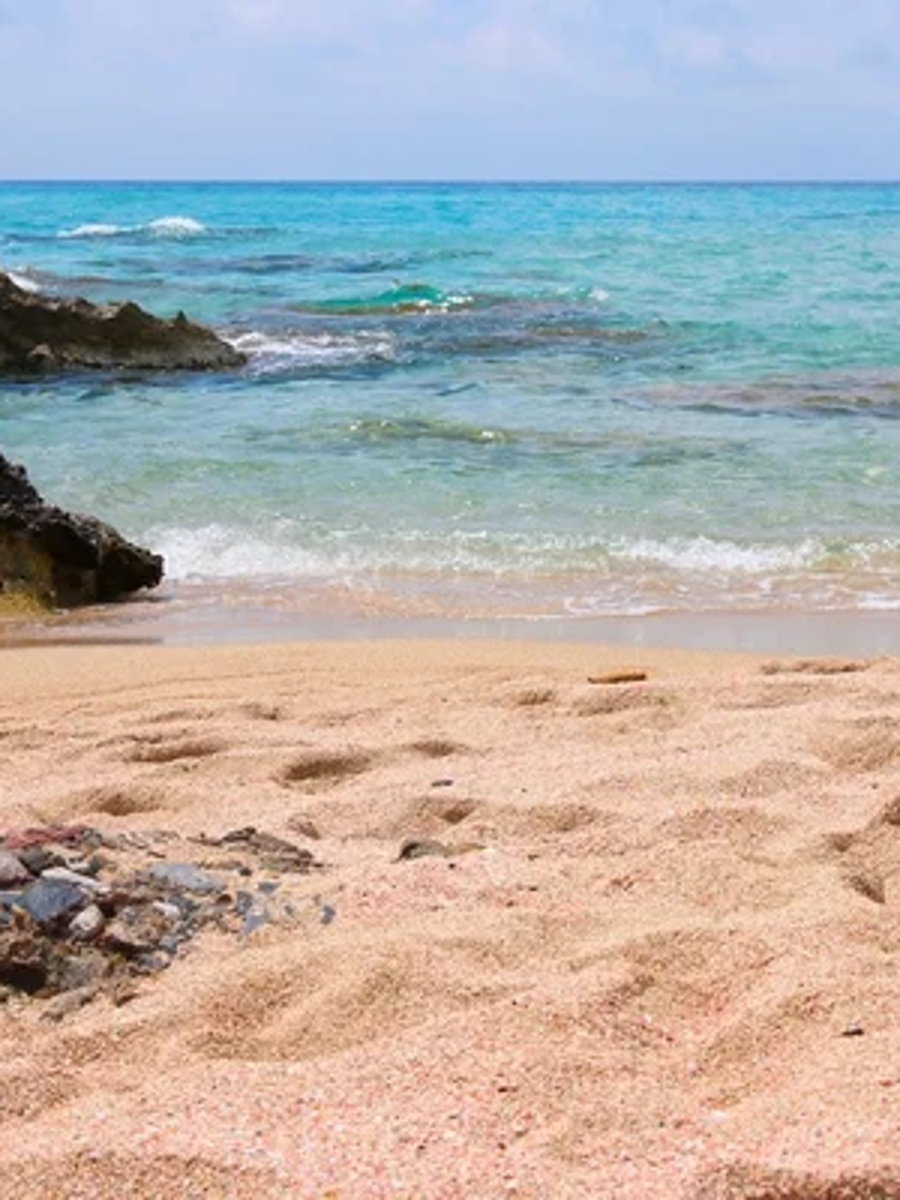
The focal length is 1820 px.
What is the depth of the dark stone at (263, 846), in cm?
392.1
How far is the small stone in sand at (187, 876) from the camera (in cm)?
362.9
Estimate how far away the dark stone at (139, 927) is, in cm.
340.2
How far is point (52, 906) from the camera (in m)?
3.426
